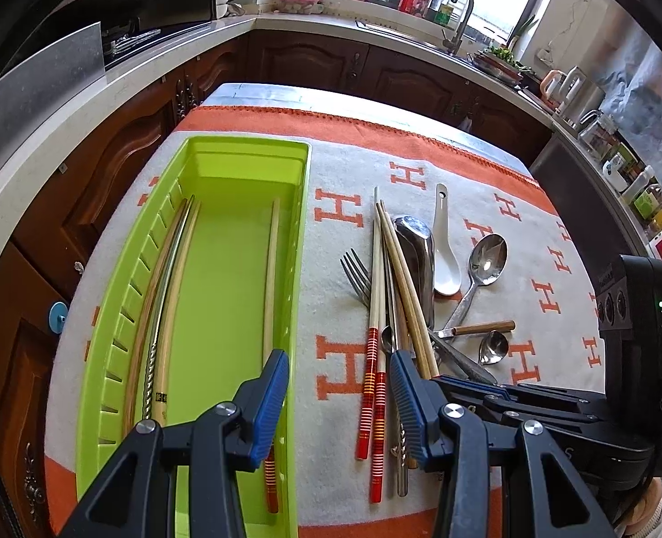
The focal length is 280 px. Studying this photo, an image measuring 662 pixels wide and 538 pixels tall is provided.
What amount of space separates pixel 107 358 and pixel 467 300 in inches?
10.77

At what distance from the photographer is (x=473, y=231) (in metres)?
0.29

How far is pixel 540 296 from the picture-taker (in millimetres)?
261

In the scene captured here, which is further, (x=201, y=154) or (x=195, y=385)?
(x=201, y=154)

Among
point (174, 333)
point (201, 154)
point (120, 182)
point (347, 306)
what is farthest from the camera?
point (120, 182)

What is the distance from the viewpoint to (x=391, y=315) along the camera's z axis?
0.637 feet

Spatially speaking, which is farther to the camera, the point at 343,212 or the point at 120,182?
the point at 120,182

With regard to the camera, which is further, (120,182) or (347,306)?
(120,182)

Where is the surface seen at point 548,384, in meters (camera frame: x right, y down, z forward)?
(0.220, 0.112, 0.197)

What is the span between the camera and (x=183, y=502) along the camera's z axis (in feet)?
0.34

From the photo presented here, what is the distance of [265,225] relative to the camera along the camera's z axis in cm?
22.8

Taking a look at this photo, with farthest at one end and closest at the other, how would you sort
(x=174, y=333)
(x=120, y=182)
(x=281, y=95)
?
(x=281, y=95) > (x=120, y=182) > (x=174, y=333)

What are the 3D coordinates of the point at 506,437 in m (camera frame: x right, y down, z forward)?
(0.055, 0.051, 0.061)

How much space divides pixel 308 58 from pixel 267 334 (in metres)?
0.83

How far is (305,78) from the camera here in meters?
0.71

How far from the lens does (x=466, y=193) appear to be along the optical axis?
332 mm

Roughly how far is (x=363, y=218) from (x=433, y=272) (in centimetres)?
8.3

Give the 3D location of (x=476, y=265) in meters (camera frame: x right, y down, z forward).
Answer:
(0.141, -0.005, 0.244)

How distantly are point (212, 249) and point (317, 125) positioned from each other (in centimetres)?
23.8

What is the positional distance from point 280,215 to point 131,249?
0.13 meters

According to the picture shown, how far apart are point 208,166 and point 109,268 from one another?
13.2 cm

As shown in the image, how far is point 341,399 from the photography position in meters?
0.16

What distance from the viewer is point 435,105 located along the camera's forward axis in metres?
0.76
